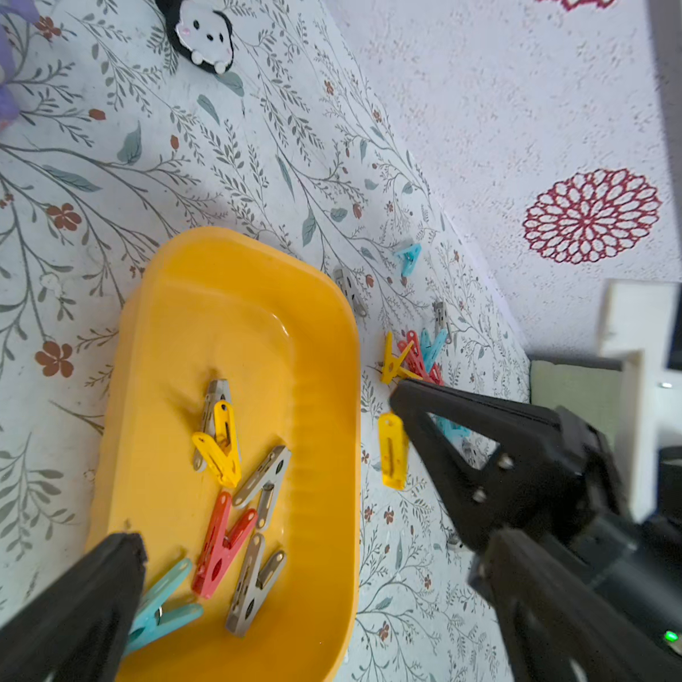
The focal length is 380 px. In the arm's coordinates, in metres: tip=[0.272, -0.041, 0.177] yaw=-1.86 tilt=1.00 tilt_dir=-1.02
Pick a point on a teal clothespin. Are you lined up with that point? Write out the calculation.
Teal clothespin: at (155, 623)
Where the gripper would land if lowered straight down: (102, 484)
Gap right in the image ≈ 0.033 m
Gap up in the image ≈ -0.071 m
Image right, in the arm's axes = (cos(yaw), sin(yaw)) = (cos(-1.86), sin(-1.86)) = (-0.285, -0.958)
Image up, in the arm's axes = (-sin(yaw), cos(yaw)) = (0.958, -0.285)
Move = gap right · image right + gap up · image up = 0.033 · (-0.285, -0.958) + (-0.071) · (0.958, -0.285) = (-0.077, -0.011) m
Target = tip + move = (0.272, -0.041) + (-0.077, -0.011) = (0.195, -0.052) m
Length of the move = √((-0.077)² + (-0.011)²) = 0.078 m
Lined up (within 0.02 m)? 0.078 ≥ 0.02, so no
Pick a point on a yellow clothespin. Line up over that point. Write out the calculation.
Yellow clothespin: at (216, 446)
Where the gripper would land if lowered straight down: (102, 484)
Gap right in the image ≈ 0.051 m
Gap up in the image ≈ 0.017 m
Image right, in the arm's axes = (cos(yaw), sin(yaw)) = (cos(-1.86), sin(-1.86)) = (-0.285, -0.958)
Image up, in the arm's axes = (-sin(yaw), cos(yaw)) = (0.958, -0.285)
Move = gap right · image right + gap up · image up = 0.051 · (-0.285, -0.958) + 0.017 · (0.958, -0.285) = (0.002, -0.054) m
Target = tip + move = (0.272, -0.041) + (0.002, -0.054) = (0.274, -0.095) m
Length of the move = √(0.002² + (-0.054)²) = 0.054 m
Already lined up (within 0.02 m)? 0.054 ≥ 0.02, so no
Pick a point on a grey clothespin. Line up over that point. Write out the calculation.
Grey clothespin: at (266, 479)
Where the gripper would land if lowered straight down: (102, 484)
Gap right in the image ≈ 0.104 m
Gap up in the image ≈ -0.007 m
Image right, in the arm's axes = (cos(yaw), sin(yaw)) = (cos(-1.86), sin(-1.86)) = (-0.285, -0.958)
Image up, in the arm's axes = (-sin(yaw), cos(yaw)) = (0.958, -0.285)
Move = gap right · image right + gap up · image up = 0.104 · (-0.285, -0.958) + (-0.007) · (0.958, -0.285) = (-0.036, -0.098) m
Target = tip + move = (0.272, -0.041) + (-0.036, -0.098) = (0.236, -0.139) m
Length of the move = √((-0.036)² + (-0.098)²) = 0.104 m
Already lined up (within 0.02 m)? 0.104 ≥ 0.02, so no
